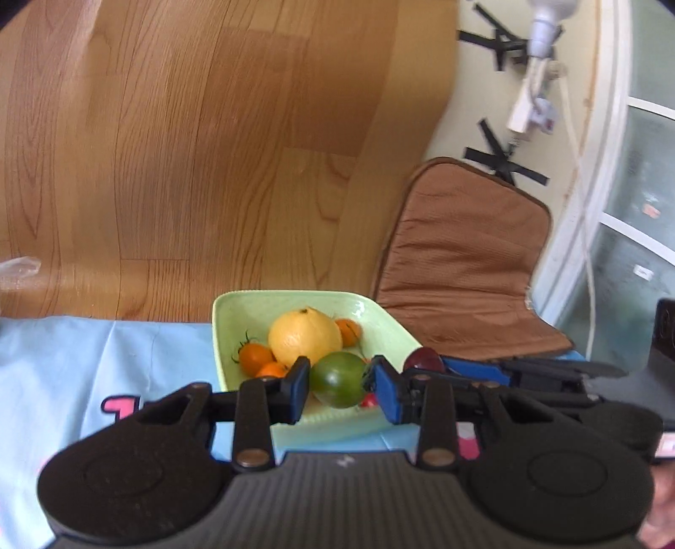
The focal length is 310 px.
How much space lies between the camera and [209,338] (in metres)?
0.297

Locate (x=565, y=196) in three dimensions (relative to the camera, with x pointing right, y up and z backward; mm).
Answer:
(463, 197, -522)

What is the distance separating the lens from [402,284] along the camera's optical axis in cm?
43.9

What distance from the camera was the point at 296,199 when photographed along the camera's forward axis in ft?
1.128

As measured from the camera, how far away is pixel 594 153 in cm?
45.0

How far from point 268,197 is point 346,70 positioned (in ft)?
0.535

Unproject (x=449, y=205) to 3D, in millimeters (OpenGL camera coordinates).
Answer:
(143, 117, -404)

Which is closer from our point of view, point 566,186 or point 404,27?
point 404,27

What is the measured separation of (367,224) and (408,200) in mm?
62

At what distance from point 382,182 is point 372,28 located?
0.189 metres

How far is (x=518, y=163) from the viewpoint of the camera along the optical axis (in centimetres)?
43.5

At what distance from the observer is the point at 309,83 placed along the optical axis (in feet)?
0.861

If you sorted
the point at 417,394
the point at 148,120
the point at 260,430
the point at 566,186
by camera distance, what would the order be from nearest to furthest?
the point at 260,430, the point at 417,394, the point at 148,120, the point at 566,186

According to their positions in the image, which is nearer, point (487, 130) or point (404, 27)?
point (404, 27)

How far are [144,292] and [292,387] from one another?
298 millimetres

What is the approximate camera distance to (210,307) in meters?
0.346

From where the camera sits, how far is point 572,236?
52.7 centimetres

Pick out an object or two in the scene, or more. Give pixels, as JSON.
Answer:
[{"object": "window", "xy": [641, 178]}]
